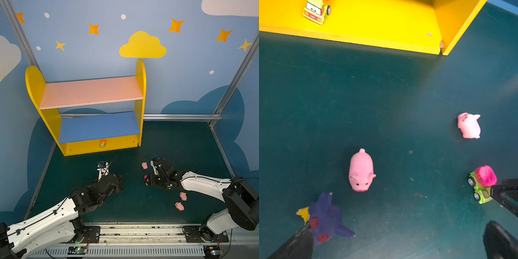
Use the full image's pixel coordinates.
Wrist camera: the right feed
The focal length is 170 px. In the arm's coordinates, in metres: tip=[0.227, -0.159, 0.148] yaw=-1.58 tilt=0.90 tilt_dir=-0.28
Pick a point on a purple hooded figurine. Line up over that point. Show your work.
Purple hooded figurine: pixel (326, 218)
Where the gripper would land: (360, 219)
Offset right in the image: about -0.039 m
Offset up in the image: about 0.005 m
Image right, in the arm's axes = (cos(yaw), sin(yaw)) = (cos(-1.58), sin(-1.58)) = (-0.009, -1.000)
Image up, in the arm's axes = (-sin(yaw), cos(yaw)) = (1.000, -0.009)
Move = offset right * image right + offset up * image up = -0.039 * (-0.009, -1.000) + 0.005 * (1.000, -0.009) = (0.005, 0.039) m
New position = tip + move = (0.227, -0.159) + (0.005, 0.039) = (0.232, -0.120) m
Length of the move = sqrt(0.005^2 + 0.039^2) = 0.039 m
Lined up already (within 0.02 m)? 0.039 >= 0.02, so no
